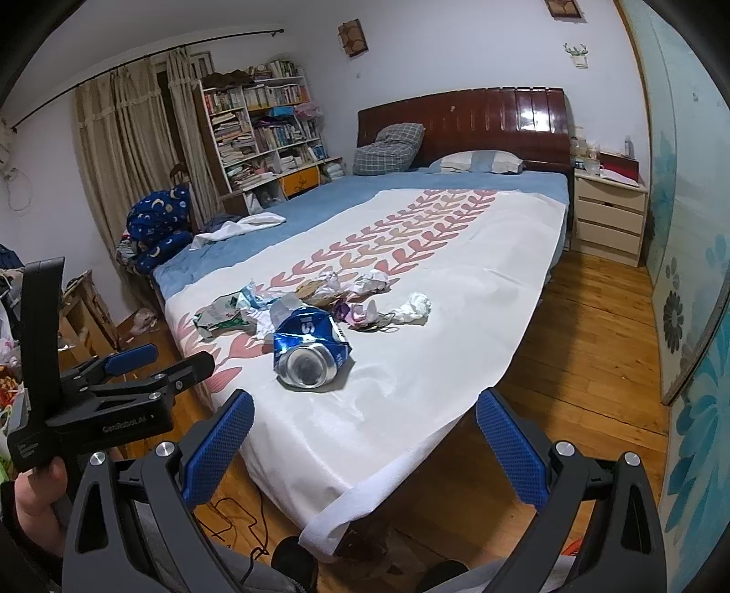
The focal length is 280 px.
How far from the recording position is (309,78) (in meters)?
2.24

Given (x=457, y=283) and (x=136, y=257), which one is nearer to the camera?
(x=457, y=283)

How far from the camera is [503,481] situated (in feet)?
1.96

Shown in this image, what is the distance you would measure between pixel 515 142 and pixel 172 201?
242.3 cm

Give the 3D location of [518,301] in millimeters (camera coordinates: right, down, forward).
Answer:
(273, -22, 445)

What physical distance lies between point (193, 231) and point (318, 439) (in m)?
2.13

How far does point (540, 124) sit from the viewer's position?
49.72 inches

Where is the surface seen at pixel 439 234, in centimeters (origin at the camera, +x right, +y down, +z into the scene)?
(21.0, -22.3, 75.4)

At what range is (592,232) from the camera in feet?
4.09

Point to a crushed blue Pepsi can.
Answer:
[310,343]

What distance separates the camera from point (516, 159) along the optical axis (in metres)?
1.39

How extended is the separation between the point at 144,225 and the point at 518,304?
2.17 metres

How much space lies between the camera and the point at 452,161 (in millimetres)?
1626

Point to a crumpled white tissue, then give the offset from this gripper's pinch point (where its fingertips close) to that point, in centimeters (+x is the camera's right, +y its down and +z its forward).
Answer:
(413,308), offset (7.9, -4.5, 32.9)

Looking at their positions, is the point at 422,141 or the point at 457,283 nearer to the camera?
the point at 457,283

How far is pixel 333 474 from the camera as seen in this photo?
0.23 metres

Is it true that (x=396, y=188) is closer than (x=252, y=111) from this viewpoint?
Yes

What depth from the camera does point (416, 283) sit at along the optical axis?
1.760ft

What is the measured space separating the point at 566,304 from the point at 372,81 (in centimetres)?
241.7
